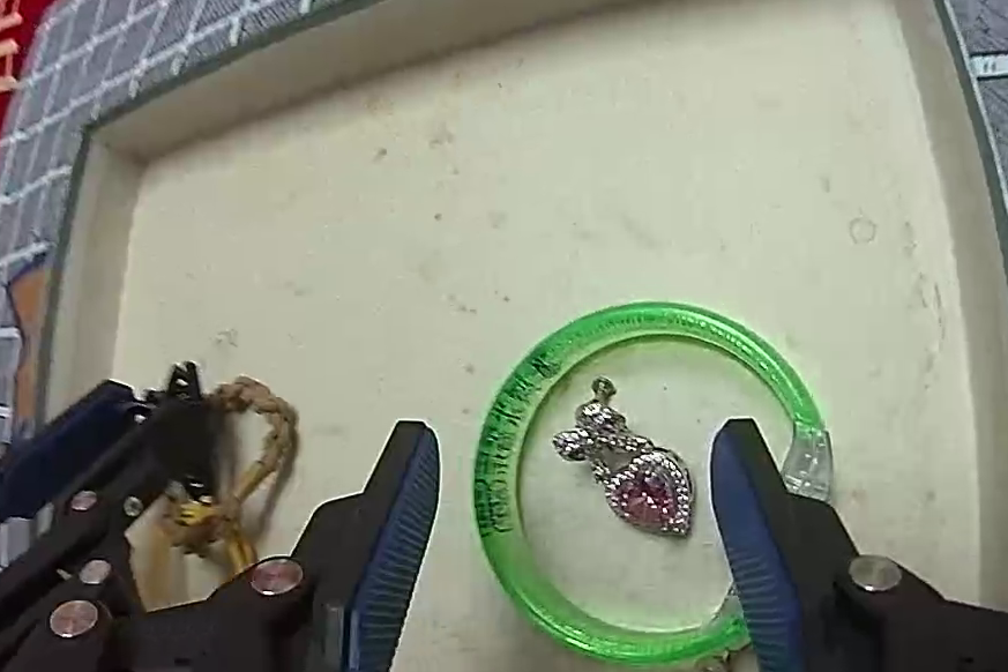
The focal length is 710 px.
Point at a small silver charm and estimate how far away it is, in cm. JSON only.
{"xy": [644, 482], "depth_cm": 13.7}
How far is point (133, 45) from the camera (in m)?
0.303
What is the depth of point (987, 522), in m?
0.115
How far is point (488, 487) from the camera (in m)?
0.148
